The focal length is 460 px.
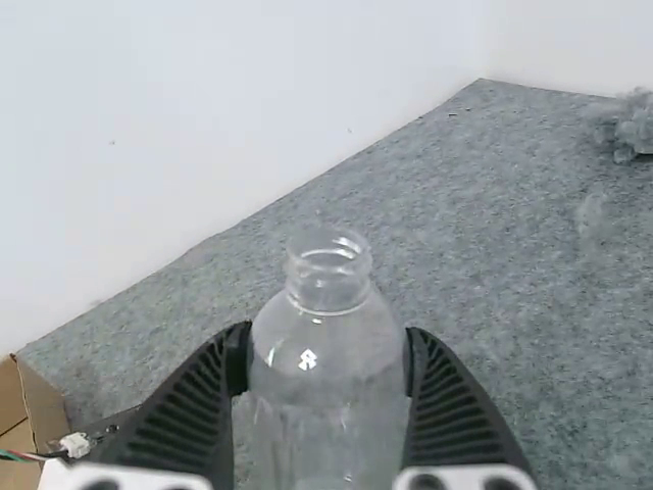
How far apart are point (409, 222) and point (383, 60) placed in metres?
0.225

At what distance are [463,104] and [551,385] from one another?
0.397 metres

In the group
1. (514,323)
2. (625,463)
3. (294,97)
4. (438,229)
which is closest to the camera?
(625,463)

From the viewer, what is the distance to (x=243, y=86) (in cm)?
46.4

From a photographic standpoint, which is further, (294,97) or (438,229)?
(294,97)

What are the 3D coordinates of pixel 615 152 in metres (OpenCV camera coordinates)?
(0.231, -0.077, 0.382)

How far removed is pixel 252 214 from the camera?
514mm

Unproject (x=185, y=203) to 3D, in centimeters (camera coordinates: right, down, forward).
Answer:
(-15.7, -4.4, 47.9)

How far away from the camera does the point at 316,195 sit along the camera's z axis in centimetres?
50.1

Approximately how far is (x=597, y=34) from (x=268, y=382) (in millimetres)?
490

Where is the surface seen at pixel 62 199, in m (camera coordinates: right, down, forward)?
(-0.251, -0.042, 0.424)

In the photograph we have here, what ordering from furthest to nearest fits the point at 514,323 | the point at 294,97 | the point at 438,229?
1. the point at 294,97
2. the point at 438,229
3. the point at 514,323

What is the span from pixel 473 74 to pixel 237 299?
1.394 ft

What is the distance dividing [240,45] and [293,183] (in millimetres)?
153

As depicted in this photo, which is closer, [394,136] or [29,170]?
[29,170]

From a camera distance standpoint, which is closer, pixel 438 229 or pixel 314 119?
pixel 438 229

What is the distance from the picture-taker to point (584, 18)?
0.449 metres

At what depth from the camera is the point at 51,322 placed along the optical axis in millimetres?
457

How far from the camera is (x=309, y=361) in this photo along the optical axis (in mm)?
114

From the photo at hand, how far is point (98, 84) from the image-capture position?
404mm

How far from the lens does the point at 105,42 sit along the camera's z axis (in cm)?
39.5

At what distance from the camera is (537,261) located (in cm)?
32.2

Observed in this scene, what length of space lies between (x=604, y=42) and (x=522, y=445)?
0.403 m
